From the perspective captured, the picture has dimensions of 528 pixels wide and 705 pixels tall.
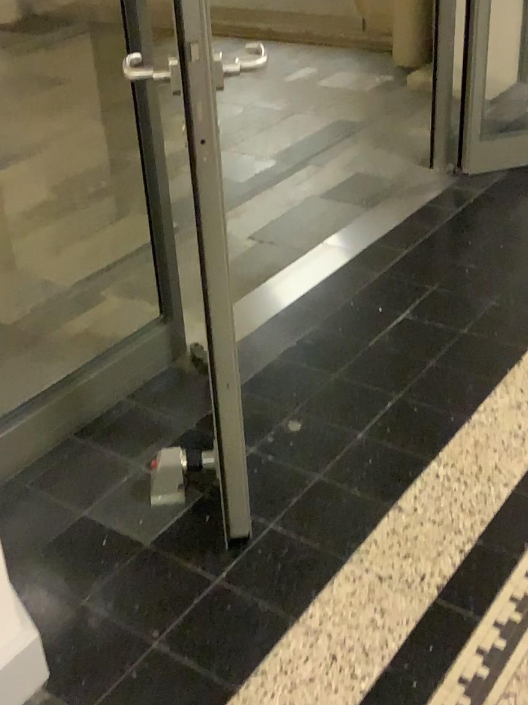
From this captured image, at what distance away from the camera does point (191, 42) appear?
1527 mm

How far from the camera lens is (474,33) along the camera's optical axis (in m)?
3.59

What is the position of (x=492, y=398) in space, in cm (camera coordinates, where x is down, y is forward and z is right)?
(12, 258, 61)

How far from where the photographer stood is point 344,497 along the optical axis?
228cm

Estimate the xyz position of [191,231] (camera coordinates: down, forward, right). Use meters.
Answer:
(-0.22, 1.74, -0.13)

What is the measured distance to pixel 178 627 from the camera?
6.42ft

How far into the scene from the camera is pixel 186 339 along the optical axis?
9.11 ft

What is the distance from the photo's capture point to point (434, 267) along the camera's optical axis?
10.7 feet

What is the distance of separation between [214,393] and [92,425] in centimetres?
52

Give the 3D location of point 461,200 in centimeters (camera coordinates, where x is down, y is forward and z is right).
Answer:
(-59, 374, 77)

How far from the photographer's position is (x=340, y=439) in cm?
247

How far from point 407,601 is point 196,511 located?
543 mm

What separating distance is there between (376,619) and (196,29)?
1.19 meters

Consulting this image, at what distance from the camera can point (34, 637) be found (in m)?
1.88

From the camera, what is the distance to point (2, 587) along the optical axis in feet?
5.66

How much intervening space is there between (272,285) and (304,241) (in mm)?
384
